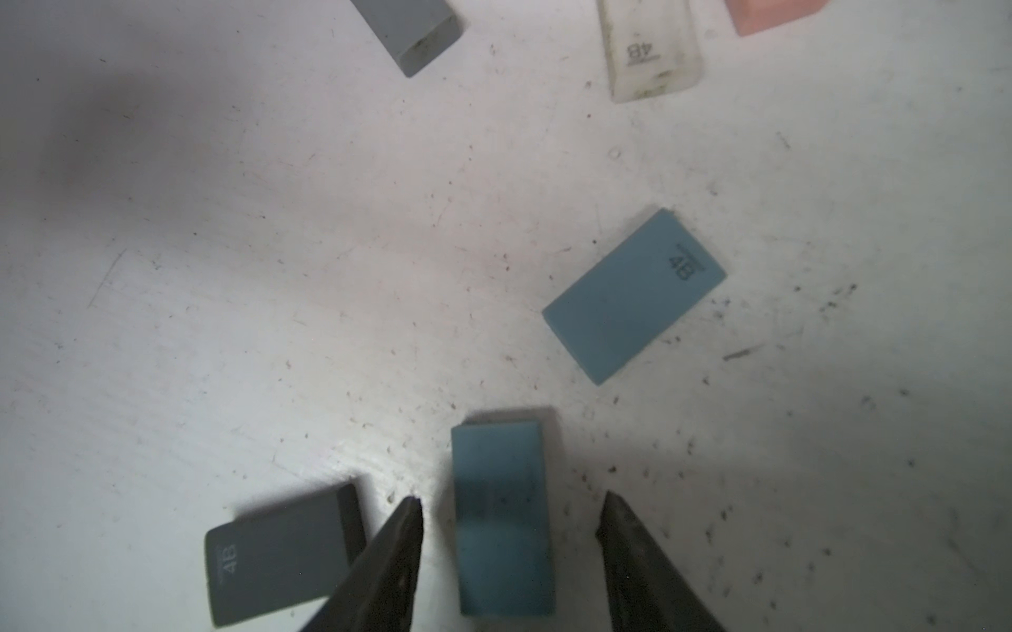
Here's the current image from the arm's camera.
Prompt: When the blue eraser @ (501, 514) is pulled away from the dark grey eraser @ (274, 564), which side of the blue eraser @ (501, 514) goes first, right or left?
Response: right

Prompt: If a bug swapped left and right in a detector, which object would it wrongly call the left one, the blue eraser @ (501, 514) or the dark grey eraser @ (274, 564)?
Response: the blue eraser

